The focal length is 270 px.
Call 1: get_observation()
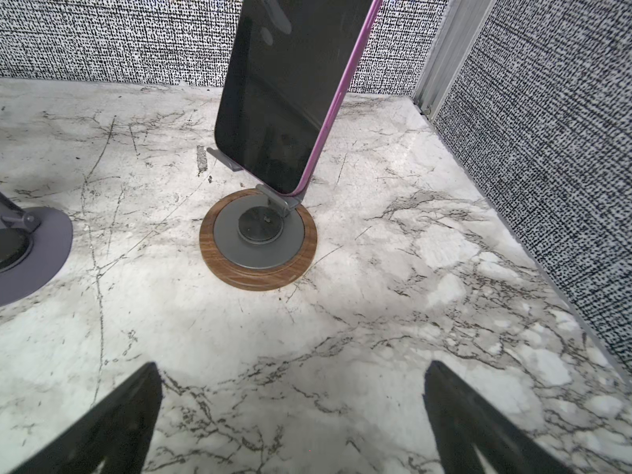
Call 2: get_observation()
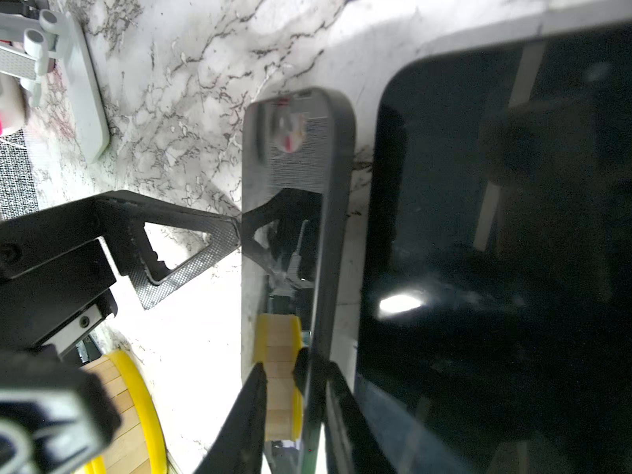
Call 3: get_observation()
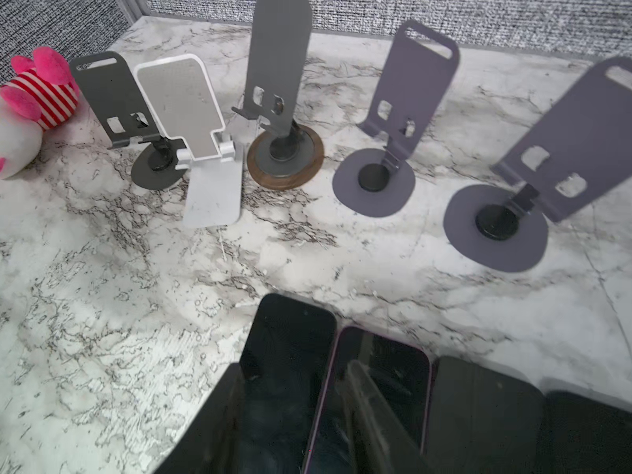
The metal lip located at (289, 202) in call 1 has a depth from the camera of 151 millimeters.
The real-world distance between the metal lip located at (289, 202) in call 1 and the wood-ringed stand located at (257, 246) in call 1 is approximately 59 millimeters.
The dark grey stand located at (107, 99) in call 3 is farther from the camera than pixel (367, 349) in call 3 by 33 millimeters.
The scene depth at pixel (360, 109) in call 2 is 90 millimeters.
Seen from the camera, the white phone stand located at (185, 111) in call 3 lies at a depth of 244 millimeters.
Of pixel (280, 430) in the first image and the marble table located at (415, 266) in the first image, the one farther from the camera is the marble table located at (415, 266) in the first image.
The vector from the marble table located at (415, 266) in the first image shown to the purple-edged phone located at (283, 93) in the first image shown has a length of 160 millimeters.
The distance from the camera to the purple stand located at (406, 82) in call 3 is 210 millimeters.
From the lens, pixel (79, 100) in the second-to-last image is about 225 millimeters away.
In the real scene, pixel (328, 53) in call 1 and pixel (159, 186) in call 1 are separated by 184 millimeters, point to point.
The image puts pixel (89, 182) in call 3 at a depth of 325 millimeters.
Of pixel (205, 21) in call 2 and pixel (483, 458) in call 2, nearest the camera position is pixel (483, 458) in call 2.
